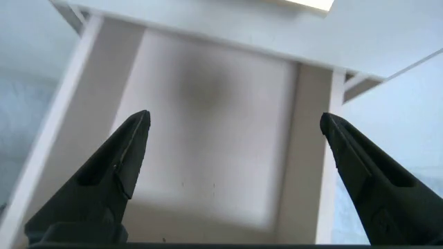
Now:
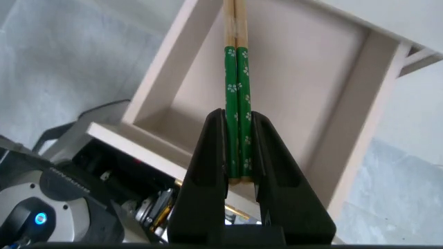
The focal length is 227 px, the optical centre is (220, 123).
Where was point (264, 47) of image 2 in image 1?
[193, 94]
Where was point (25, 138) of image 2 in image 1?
out of view
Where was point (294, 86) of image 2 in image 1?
[237, 132]
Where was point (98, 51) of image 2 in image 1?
[13, 127]
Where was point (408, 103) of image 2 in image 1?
[359, 123]
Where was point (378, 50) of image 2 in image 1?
[313, 78]
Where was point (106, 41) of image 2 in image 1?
[21, 113]
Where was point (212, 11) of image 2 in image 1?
[118, 68]
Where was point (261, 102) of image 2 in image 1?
[204, 158]
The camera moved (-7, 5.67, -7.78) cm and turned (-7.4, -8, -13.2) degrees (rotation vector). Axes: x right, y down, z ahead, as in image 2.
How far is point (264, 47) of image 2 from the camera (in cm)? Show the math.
Match in image 1: (193, 94)
Lens distortion: small
With the camera's turn undone = (193, 94) rotated by (7.4, 8, 13.2) degrees = (235, 62)
Disparity in x = 235 - 264 = -29 px
Pixels from centre = 235 - 220 = 15 px
Depth = (focal length × move right - pixels from centre × move ahead) / disparity = (227 × (-7) - 15 × (-7.78)) / (-29) = (-1589 - (-116.7)) / (-29) = -1472.3 / (-29) = 50.8 cm
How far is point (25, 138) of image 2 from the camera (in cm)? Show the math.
Match in image 1: out of view, so can't triangulate
Estimated depth ≈ 91.8 cm
